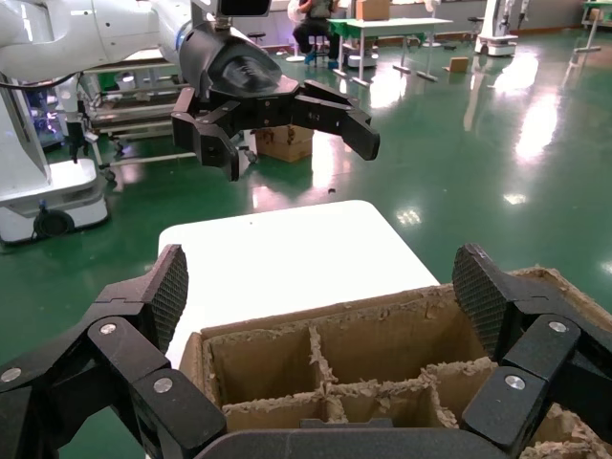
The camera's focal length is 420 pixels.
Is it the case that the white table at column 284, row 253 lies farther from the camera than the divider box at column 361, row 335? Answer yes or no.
yes

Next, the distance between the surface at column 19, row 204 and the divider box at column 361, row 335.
roughly 2.30 metres

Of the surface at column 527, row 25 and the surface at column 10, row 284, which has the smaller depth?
the surface at column 10, row 284

